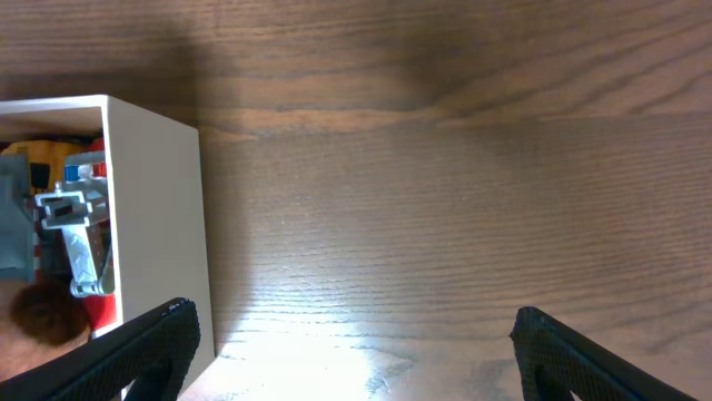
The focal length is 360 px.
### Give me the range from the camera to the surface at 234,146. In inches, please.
11.2 inches

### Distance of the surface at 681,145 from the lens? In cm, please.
26.4 centimeters

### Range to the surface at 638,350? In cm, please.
26.7 centimeters

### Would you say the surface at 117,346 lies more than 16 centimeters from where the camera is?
no

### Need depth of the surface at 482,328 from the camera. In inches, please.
10.8 inches

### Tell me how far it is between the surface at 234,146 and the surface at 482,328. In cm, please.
23.8 centimeters

